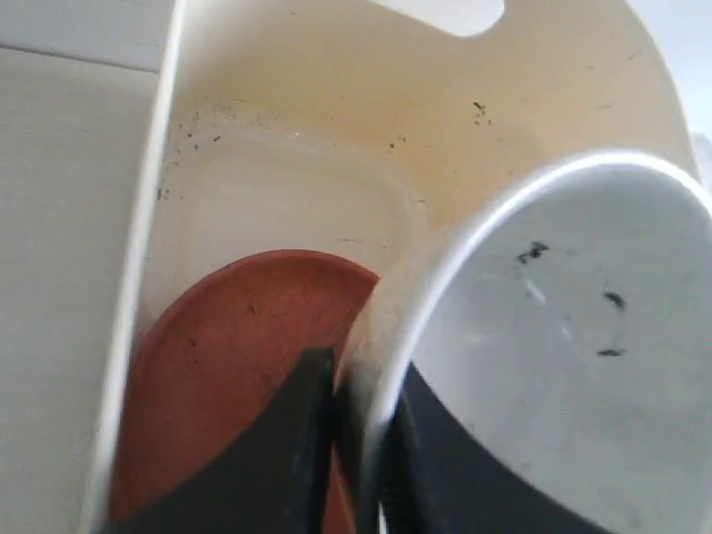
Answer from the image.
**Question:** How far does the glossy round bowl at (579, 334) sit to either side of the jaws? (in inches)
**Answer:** right by 2.5

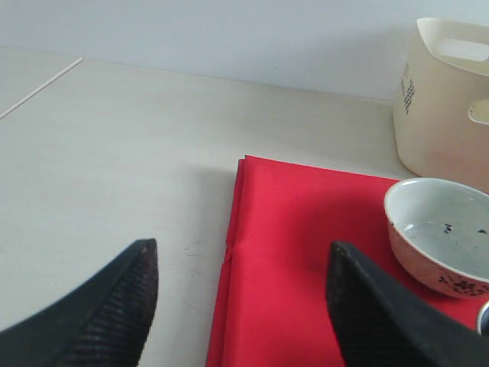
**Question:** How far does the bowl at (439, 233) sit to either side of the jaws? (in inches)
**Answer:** right by 7.4

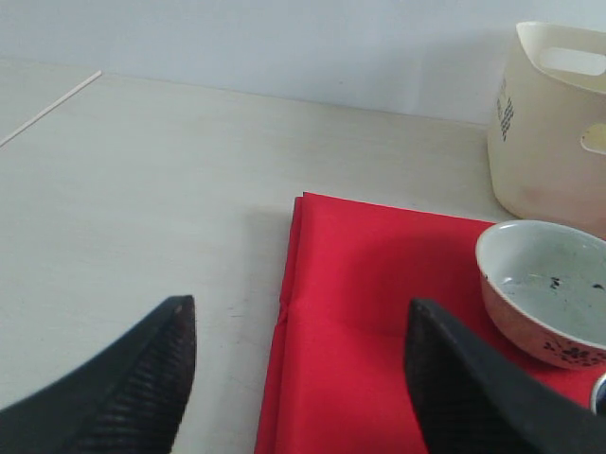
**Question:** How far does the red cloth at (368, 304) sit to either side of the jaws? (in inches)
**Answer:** right by 1.9

